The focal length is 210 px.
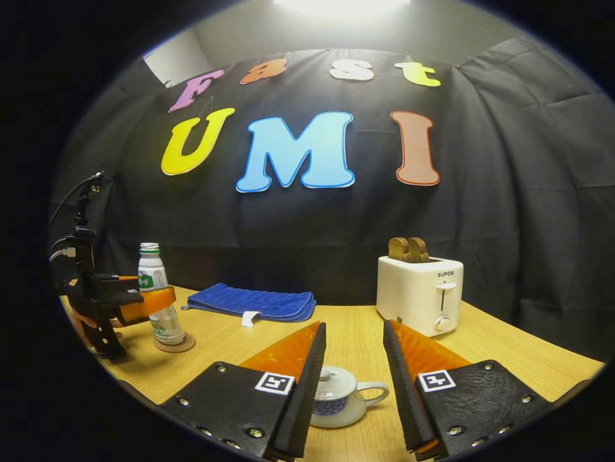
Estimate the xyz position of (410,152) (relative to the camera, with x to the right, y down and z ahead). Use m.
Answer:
(0.302, -0.279, 0.525)

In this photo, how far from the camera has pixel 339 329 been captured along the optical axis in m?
0.38

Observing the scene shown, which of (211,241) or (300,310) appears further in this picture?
(211,241)

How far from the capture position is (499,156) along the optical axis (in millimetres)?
392

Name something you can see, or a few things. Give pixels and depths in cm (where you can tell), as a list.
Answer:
- white toaster (420, 301): 27.4 cm
- small white teapot (337, 398)
- wooden table (513, 359)
- folded blue cloth (250, 301): 51.0 cm

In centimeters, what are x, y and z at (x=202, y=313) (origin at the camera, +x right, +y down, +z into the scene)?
(-29.3, 23.8, 45.1)

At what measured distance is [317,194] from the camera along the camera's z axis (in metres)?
0.55

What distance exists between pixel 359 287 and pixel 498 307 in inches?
17.45

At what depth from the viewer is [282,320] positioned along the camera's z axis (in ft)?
1.42

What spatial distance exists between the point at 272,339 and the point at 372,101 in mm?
839

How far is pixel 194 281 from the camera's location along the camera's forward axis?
0.63 meters

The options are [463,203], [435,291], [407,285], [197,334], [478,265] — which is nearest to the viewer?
[435,291]

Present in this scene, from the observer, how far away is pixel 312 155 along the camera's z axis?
55.7 cm

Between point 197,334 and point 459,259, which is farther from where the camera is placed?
point 459,259

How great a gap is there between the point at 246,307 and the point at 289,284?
0.516ft

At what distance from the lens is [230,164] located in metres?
0.59

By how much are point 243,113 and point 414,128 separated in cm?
61.1

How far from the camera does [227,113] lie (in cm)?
61.4
